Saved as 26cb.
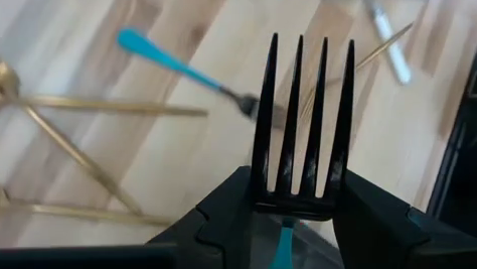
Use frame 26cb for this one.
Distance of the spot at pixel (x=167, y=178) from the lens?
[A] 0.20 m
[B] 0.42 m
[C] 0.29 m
C
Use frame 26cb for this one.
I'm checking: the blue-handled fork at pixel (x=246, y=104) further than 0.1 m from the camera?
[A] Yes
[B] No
A
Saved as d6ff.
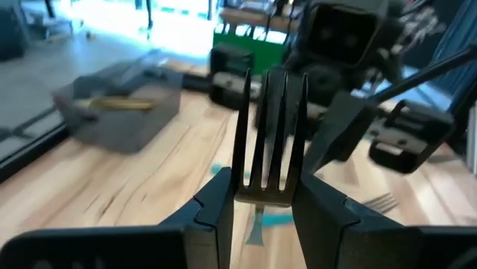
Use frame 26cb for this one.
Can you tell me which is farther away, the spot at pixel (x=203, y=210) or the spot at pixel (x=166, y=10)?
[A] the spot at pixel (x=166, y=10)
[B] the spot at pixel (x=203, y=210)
A
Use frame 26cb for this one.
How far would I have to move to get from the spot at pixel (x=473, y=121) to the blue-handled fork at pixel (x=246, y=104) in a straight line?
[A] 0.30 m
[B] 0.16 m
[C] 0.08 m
A
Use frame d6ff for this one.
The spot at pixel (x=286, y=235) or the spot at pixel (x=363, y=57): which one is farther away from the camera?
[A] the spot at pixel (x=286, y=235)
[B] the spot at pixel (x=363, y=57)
A
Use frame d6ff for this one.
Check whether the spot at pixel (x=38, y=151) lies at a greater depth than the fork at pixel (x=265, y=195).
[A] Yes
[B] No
A
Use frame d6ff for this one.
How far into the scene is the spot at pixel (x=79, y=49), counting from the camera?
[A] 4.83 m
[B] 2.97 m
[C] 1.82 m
B
